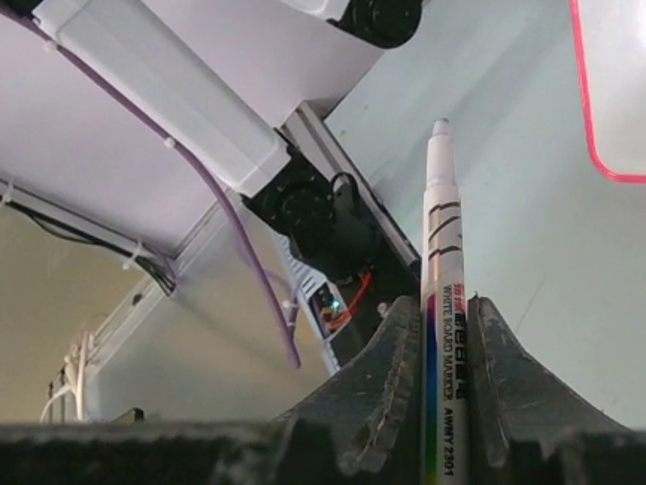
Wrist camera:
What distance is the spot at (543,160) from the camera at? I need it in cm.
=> 52.4 cm or so.
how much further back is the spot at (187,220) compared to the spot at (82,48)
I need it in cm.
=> My estimate is 48.2 cm.
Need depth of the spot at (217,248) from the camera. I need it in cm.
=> Roughly 86.9 cm from the viewpoint.
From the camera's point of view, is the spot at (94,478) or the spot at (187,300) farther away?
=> The spot at (187,300) is further away.
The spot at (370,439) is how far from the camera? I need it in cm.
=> It's roughly 7.0 cm from the lens.
